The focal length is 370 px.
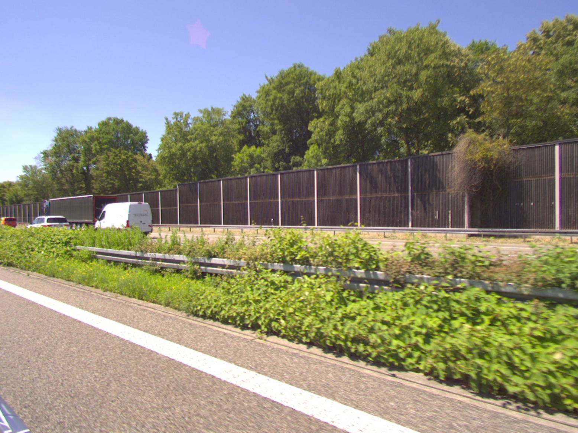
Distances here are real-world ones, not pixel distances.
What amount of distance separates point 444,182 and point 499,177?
3.01m

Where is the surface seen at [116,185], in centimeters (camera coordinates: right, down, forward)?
(-2610, -455, 5583)

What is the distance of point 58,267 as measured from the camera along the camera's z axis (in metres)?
10.2

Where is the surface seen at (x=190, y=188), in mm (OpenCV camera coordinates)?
(-11214, -3113, 41816)

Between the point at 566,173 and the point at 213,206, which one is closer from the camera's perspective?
the point at 566,173

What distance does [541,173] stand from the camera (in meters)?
21.2

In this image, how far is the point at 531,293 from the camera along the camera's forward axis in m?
4.02

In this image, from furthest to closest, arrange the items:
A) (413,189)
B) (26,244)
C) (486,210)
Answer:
(413,189), (486,210), (26,244)

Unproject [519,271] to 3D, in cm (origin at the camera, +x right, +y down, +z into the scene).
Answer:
(262, 60, 423)

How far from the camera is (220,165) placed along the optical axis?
41401 mm

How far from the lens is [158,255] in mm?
8513

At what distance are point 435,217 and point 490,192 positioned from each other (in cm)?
350

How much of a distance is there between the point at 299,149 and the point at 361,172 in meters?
19.3

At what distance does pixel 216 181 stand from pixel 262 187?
267 inches

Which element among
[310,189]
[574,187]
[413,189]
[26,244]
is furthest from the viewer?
[310,189]

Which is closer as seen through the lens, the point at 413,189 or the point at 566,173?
the point at 566,173

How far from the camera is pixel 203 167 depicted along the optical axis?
42.9 meters

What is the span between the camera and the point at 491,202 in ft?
74.7

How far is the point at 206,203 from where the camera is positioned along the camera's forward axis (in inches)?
1575

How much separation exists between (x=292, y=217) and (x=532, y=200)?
17409 mm

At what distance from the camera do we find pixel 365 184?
90.9ft

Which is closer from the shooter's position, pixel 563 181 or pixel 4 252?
pixel 4 252

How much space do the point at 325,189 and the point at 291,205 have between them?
3.80 meters
